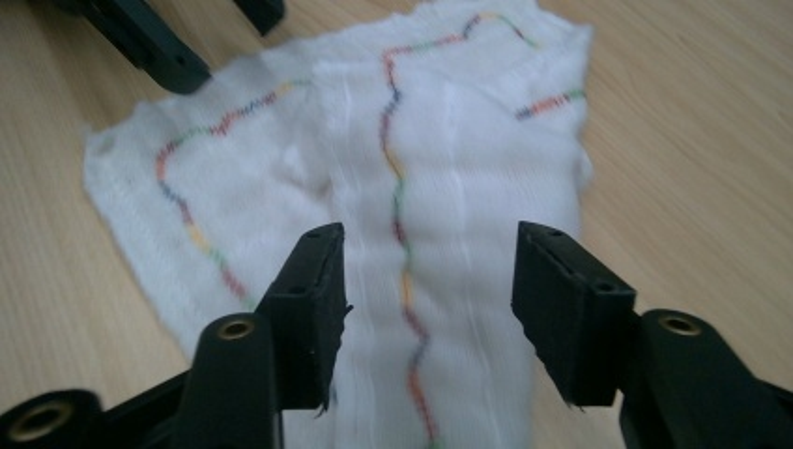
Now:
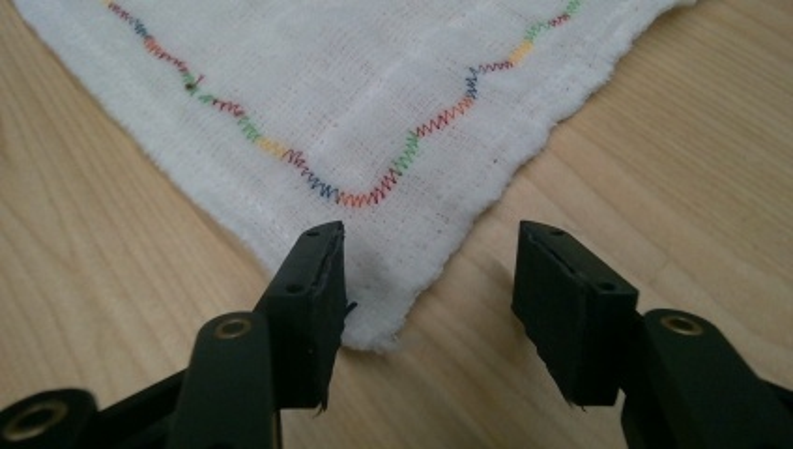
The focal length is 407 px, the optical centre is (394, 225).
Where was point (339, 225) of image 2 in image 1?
on the gripper
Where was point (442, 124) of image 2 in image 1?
hidden
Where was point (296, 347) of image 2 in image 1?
on the gripper
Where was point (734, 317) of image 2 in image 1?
out of view
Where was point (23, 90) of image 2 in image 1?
hidden
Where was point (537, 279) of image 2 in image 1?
on the gripper
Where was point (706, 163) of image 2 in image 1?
out of view
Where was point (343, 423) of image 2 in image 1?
out of view
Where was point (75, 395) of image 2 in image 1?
on the gripper
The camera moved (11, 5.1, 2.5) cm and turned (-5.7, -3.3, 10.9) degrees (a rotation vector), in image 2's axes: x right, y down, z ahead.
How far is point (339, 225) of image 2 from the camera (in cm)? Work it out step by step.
Match in image 1: it moves with the camera, so can't triangulate
Estimated depth ≈ 9.2 cm
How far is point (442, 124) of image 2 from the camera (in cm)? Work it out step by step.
Match in image 1: hidden, so can't triangulate
Estimated depth ≈ 11.5 cm
